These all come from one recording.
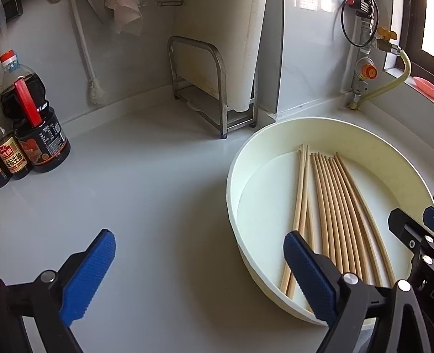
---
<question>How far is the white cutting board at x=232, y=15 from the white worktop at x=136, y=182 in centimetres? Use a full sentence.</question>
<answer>The distance from the white cutting board at x=232, y=15 to the white worktop at x=136, y=182 is 30.0 centimetres.</answer>
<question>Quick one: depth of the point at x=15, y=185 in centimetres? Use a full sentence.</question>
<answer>From where the picture was taken, the point at x=15, y=185 is about 32.6 centimetres away.</answer>
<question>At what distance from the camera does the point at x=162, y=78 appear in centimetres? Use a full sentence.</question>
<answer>The distance from the camera to the point at x=162, y=78 comes out to 48.3 centimetres.</answer>
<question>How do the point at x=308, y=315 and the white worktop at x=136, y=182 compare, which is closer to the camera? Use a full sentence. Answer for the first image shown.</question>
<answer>Of the point at x=308, y=315 and the white worktop at x=136, y=182, the camera is closer to the point at x=308, y=315.</answer>
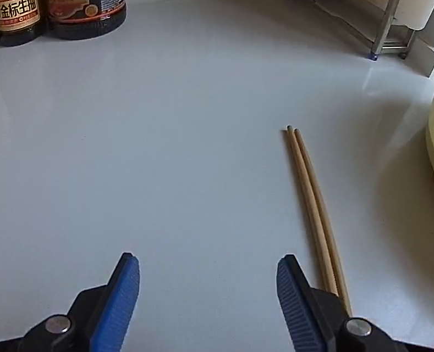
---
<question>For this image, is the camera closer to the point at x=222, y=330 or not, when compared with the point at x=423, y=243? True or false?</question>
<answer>true</answer>
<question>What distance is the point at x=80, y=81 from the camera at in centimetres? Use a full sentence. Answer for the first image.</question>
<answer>Along the camera's viewing axis, the point at x=80, y=81 is 37.8 centimetres out.</answer>
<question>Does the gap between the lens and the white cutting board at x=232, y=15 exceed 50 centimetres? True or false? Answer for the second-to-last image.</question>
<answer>false</answer>
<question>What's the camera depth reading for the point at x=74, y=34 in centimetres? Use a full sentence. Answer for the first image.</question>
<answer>In camera coordinates, the point at x=74, y=34 has a depth of 30.4 centimetres.</answer>
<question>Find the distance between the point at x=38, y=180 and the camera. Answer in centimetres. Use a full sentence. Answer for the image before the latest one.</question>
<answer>In camera coordinates, the point at x=38, y=180 has a depth of 33.9 centimetres.</answer>
